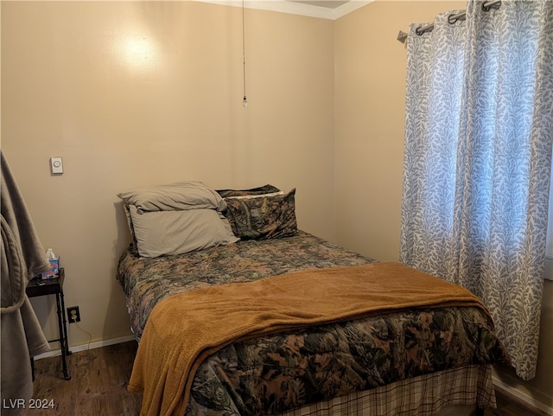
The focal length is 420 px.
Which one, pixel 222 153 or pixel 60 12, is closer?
pixel 60 12

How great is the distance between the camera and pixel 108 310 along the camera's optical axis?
3.00 m

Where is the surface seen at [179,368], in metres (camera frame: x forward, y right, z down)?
(1.36, -0.31, 0.51)

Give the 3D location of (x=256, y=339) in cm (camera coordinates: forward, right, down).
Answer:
(144, -7, 45)

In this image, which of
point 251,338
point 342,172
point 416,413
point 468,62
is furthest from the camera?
point 342,172

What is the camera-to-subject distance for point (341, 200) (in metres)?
3.68

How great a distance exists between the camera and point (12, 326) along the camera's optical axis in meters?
1.31

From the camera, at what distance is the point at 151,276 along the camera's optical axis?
2.20 meters

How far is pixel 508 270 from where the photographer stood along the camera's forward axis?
7.26 ft

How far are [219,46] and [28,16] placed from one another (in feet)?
4.06

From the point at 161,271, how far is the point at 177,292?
1.41ft

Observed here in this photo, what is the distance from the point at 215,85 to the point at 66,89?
1.01 metres

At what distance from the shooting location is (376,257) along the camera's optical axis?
11.0 feet

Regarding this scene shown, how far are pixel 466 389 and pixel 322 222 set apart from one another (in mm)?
2062

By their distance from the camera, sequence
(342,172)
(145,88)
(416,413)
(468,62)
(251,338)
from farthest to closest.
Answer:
(342,172)
(145,88)
(468,62)
(416,413)
(251,338)

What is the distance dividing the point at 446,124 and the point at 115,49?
2.20 m

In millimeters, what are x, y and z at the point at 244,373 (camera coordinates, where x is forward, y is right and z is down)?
(1387, -104, 542)

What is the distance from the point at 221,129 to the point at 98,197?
3.35 ft

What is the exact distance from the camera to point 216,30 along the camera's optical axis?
3137 mm

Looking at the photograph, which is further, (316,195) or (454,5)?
(316,195)

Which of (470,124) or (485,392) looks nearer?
(485,392)

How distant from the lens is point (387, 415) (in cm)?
164

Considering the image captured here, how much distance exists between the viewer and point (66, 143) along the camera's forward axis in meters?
2.77
